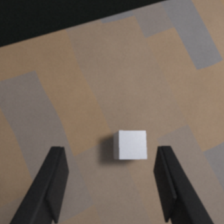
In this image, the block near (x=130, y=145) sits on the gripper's right.
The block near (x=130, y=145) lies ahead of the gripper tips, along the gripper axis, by 65 mm.
